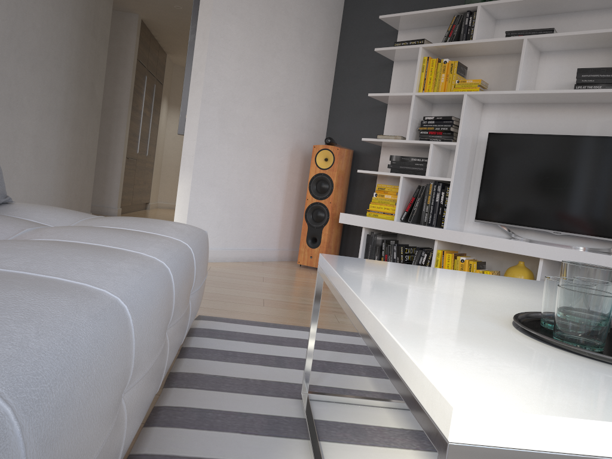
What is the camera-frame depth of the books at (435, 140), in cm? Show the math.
Opposite edges: (419, 138), (456, 140)
Real size parallel to the image plane ≈ 27.5 cm
Apparent size = √((456 - 419)² + (140 - 138)²) = 37 px
Focal length ≈ 530 px
Distance = focal length · real size / apparent size = 530 · 27.5 / 37 = 393.9 cm
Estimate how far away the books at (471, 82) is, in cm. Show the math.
Opposite edges: (456, 81), (488, 84)
Real size parallel to the image plane ≈ 22.9 cm
Apparent size = √((488 - 456)² + (84 - 81)²) = 32 px
Distance = focal length · real size / apparent size = 530 · 22.9 / 32 = 379.3 cm
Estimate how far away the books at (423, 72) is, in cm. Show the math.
Opposite edges: (426, 56), (420, 92)
Real size parallel to the image plane ≈ 27.1 cm
Apparent size = √((426 - 420)² + (92 - 56)²) = 36 px
Distance = focal length · real size / apparent size = 530 · 27.1 / 36 = 399.0 cm
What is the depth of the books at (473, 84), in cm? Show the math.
Opposite edges: (455, 83), (488, 85)
Real size parallel to the image plane ≈ 23.3 cm
Apparent size = √((488 - 455)² + (85 - 83)²) = 33 px
Distance = focal length · real size / apparent size = 530 · 23.3 / 33 = 374.2 cm
